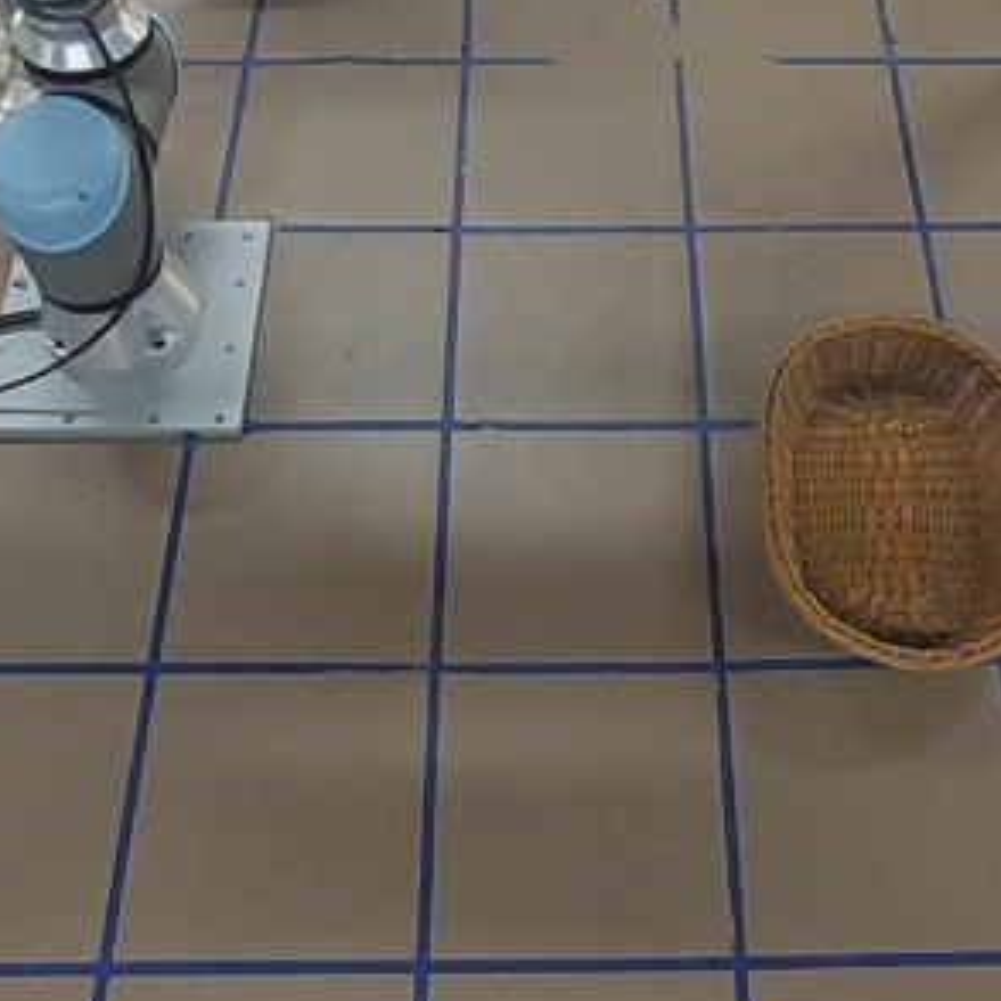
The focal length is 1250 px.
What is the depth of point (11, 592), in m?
1.099
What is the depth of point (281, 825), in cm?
100.1
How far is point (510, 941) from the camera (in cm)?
95.5
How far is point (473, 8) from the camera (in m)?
1.466
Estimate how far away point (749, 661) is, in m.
1.064
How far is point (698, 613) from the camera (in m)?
1.087
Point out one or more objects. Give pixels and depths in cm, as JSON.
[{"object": "woven wicker basket", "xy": [907, 459], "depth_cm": 114.1}]
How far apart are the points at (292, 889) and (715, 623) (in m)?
0.409
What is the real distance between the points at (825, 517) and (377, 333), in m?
0.469
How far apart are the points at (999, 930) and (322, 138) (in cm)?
101.8
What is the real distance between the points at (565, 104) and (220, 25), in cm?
41.9
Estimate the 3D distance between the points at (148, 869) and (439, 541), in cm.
35.8
